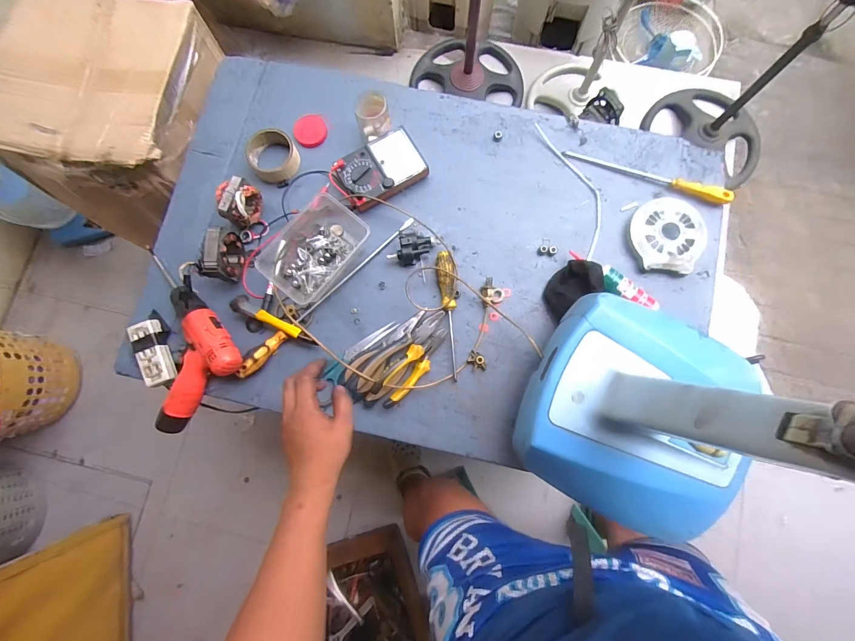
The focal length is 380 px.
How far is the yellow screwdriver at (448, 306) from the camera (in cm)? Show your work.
Edges: (440, 250), (456, 381)
Physical span across the line of sight ≈ 22.4 cm
Apparent span = sqrt((456 - 440)^2 + (381 - 250)^2) = 132 px
Depth = focal length * physical span / apparent span = 380 * 22.4 / 132 = 64.5 cm
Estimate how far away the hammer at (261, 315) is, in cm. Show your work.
Edges: (232, 300), (301, 333)
Physical span across the line of sight ≈ 12.9 cm
Apparent span = sqrt((301 - 232)^2 + (333 - 300)^2) = 76 px
Depth = focal length * physical span / apparent span = 380 * 12.9 / 76 = 64.5 cm
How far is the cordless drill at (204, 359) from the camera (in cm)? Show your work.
Edges: (185, 285), (166, 433)
Physical span across the line of sight ≈ 24.8 cm
Apparent span = sqrt((185 - 166)^2 + (433 - 285)^2) = 149 px
Depth = focal length * physical span / apparent span = 380 * 24.8 / 149 = 63.2 cm
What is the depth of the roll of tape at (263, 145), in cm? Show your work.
Edges: (272, 128), (272, 184)
Physical span across the line of sight ≈ 10.2 cm
Apparent span = 184 - 128 = 56 px
Depth = focal length * physical span / apparent span = 380 * 10.2 / 56 = 69.2 cm
